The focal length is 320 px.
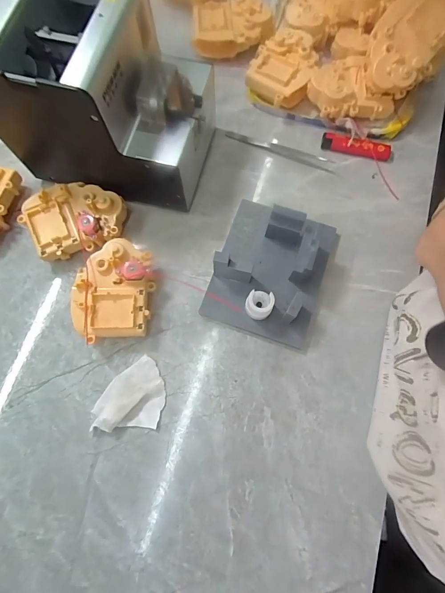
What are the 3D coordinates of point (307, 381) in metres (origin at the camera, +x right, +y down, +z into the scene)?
(0.082, 0.082, 0.309)

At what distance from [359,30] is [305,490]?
50.1cm

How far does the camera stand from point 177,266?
0.346 metres

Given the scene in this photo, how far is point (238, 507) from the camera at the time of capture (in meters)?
0.282

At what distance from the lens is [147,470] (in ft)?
0.949

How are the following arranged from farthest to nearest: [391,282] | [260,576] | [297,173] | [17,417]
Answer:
[297,173], [391,282], [17,417], [260,576]

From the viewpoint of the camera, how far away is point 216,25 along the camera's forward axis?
15.26 inches

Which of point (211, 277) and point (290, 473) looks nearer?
point (290, 473)

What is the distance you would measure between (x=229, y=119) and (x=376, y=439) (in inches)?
15.20

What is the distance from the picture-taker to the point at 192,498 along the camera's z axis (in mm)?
283

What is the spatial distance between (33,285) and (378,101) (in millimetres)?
433

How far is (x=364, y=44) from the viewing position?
373 millimetres

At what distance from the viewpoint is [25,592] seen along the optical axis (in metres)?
0.266

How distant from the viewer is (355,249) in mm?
348

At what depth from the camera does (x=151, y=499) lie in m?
0.284

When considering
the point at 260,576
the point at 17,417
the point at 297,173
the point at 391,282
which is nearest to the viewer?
the point at 260,576

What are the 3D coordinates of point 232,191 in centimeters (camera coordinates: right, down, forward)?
(1.2, -12.2, 36.8)

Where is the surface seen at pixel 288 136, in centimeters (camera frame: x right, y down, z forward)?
(8.1, -19.6, 39.0)

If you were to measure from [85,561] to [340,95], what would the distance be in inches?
20.41

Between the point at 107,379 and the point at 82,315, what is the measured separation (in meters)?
0.068

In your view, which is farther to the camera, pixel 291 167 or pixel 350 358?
pixel 291 167

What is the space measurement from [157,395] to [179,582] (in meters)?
0.151
